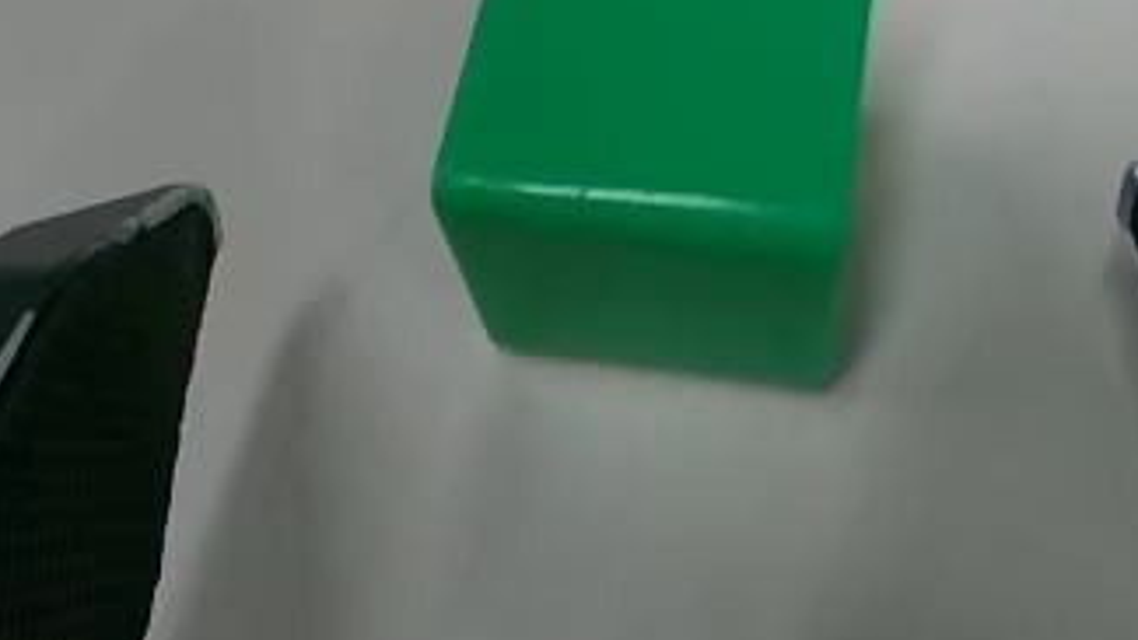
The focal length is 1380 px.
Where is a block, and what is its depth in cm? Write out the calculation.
Position in the image: (656, 134)
Opposite edges: (447, 121), (858, 156)
Apparent span = sqrt((858 - 447)^2 + (156 - 121)^2) = 412 px
Actual span: about 3.0 cm
Distance from the camera = focal length * actual span / apparent span = 1380 * 3.0 / 412 = 10.0 cm
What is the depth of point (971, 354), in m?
0.117
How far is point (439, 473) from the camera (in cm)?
11.9
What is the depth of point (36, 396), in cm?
6.9
